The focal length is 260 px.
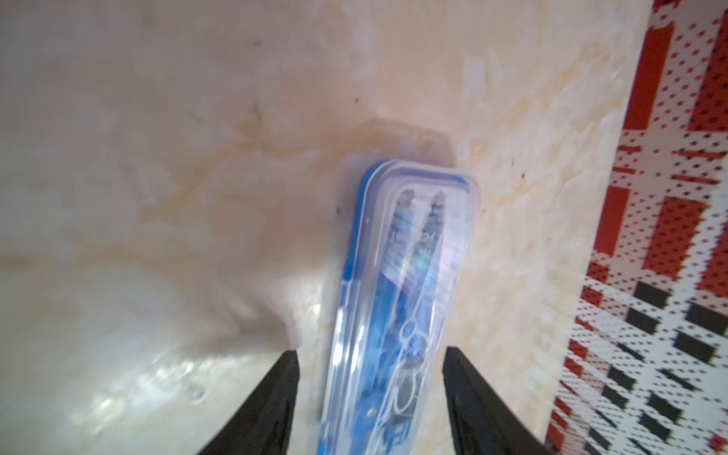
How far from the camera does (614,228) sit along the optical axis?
0.792 ft

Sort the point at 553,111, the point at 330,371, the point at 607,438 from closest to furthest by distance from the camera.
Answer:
the point at 330,371, the point at 553,111, the point at 607,438

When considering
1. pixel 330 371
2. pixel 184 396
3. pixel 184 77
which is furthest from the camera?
pixel 330 371

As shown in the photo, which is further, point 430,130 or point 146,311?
point 430,130

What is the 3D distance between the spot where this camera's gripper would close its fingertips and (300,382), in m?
0.030

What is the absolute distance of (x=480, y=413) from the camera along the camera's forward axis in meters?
0.070

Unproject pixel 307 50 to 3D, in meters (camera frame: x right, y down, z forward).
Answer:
(-0.016, -0.047, 0.073)

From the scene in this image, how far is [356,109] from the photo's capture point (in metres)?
0.084

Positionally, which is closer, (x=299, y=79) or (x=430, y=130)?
(x=299, y=79)

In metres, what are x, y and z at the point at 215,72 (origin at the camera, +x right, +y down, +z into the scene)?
(-0.038, -0.036, 0.065)

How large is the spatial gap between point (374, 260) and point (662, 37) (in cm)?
26.8

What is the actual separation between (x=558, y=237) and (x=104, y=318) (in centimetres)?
23.7

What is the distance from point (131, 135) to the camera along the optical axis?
6.1 cm

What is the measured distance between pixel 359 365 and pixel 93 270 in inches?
3.48

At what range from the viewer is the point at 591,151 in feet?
0.551

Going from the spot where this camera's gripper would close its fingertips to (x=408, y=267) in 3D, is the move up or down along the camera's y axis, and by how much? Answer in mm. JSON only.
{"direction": "up", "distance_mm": 35}

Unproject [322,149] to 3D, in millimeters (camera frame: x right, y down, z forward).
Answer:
(-14, -23, 83)

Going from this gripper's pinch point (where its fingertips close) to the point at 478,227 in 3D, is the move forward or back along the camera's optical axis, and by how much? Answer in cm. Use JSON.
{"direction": "forward", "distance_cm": 3.7}

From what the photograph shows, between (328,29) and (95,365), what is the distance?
0.363 ft

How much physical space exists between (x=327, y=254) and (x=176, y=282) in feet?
0.151

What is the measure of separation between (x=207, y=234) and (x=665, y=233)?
32.8 centimetres

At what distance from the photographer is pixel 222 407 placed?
0.304 ft

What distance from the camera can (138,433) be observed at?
8.1 cm

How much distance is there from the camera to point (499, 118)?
117 mm

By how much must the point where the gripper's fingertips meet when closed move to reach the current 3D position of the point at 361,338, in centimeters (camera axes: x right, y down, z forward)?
(-0.2, -0.9, 0.5)

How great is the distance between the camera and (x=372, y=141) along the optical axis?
0.295 feet

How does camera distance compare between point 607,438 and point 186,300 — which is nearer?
point 186,300
